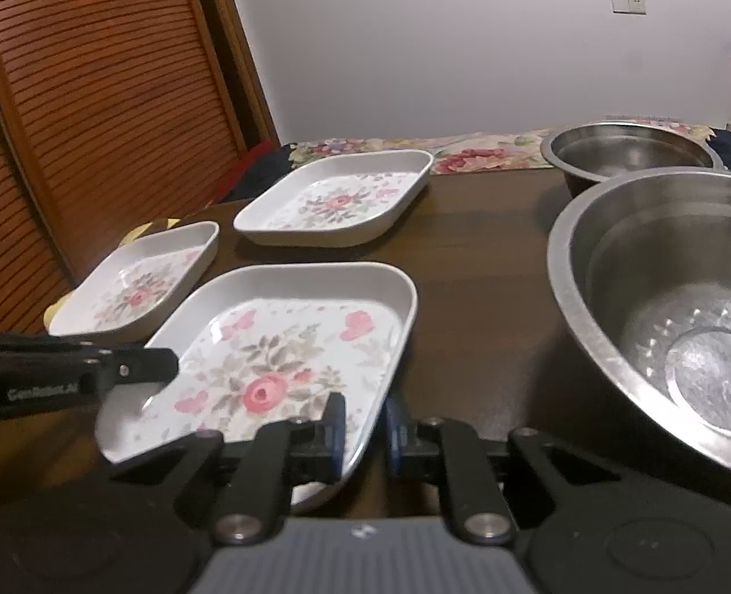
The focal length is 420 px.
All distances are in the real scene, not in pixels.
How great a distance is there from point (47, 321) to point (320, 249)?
429mm

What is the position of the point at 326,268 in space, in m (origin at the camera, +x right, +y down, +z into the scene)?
(-0.019, -0.014, 0.206)

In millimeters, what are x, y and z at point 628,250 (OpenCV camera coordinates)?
(117, -21, 162)

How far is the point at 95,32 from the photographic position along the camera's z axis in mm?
702

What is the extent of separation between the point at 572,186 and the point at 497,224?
0.187 feet

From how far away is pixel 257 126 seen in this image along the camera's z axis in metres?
1.285

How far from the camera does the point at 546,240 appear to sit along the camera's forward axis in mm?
242

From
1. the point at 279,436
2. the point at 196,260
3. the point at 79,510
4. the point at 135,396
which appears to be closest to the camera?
the point at 79,510

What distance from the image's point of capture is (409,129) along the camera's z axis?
2.086m

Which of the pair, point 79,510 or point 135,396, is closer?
point 79,510

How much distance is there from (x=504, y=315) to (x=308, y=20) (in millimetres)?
2221

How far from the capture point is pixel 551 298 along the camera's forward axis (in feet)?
0.650

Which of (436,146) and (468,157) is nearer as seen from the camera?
(468,157)

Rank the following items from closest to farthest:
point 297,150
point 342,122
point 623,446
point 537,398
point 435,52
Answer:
point 623,446
point 537,398
point 297,150
point 435,52
point 342,122

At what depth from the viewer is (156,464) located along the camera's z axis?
0.241 feet

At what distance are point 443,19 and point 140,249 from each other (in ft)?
6.235

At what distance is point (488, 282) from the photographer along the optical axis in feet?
0.724

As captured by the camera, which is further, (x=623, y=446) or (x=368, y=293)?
(x=368, y=293)

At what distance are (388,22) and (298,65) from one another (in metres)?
0.551

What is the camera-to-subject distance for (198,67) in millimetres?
1059

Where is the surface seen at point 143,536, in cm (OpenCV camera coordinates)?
(-3.3, 3.5, 4.8)

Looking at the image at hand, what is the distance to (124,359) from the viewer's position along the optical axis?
0.170m

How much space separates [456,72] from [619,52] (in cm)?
82.5
